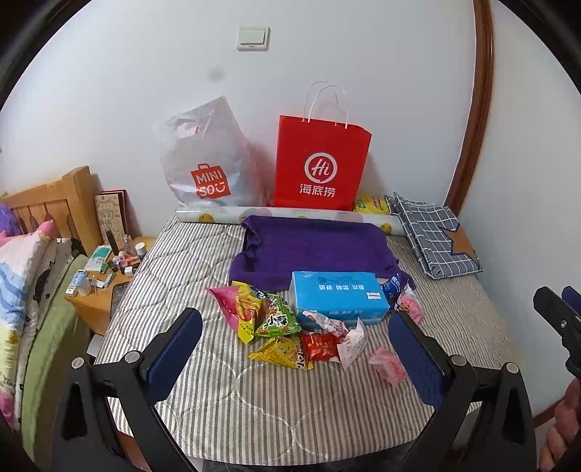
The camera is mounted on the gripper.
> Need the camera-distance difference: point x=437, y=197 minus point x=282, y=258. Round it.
Behind point x=282, y=258, at a greater camera distance, sits point x=437, y=197, by 27 centimetres.
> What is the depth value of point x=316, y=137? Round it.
The estimated depth of point x=316, y=137 from the camera is 50 centimetres.
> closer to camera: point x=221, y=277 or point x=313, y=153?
Of point x=221, y=277 and point x=313, y=153, the camera is closer to point x=221, y=277.
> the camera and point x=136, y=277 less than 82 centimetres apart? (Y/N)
Y
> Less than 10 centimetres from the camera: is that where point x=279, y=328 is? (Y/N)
N
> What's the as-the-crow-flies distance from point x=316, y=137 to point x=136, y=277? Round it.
As the crow flies, point x=316, y=137 to point x=136, y=277 is 52 centimetres.
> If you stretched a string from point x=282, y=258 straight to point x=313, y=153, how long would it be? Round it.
Taking depth into account, point x=282, y=258 and point x=313, y=153 are 28 centimetres apart.
